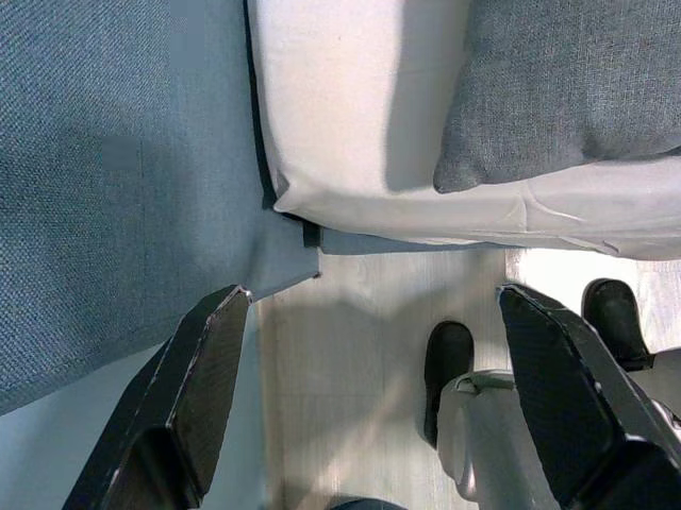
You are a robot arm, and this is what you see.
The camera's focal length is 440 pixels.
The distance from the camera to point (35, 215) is 5 inches.
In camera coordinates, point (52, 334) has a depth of 5 inches.
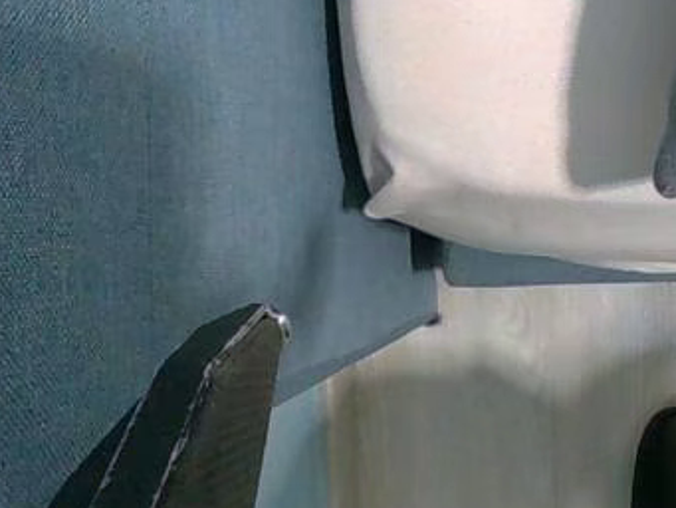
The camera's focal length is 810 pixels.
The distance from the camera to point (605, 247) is 12 inches.
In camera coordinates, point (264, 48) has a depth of 11 inches.
